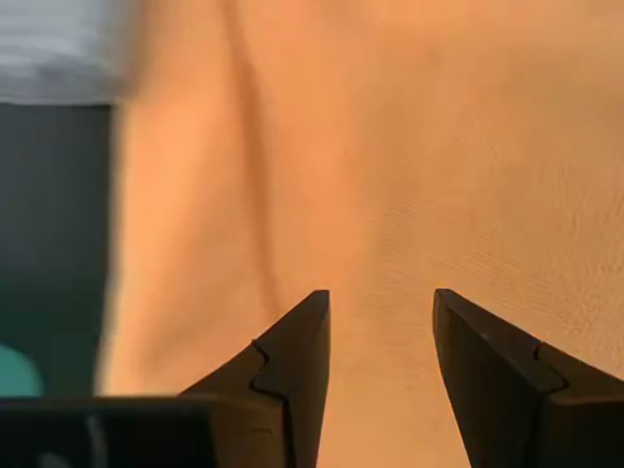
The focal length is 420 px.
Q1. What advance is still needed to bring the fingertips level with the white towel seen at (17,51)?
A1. approx. 3.1 in

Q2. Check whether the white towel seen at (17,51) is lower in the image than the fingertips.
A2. no

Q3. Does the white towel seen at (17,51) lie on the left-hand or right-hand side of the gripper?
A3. left

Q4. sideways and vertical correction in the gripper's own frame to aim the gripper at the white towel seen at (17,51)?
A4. 5.4 in to the left, then 2.7 in up

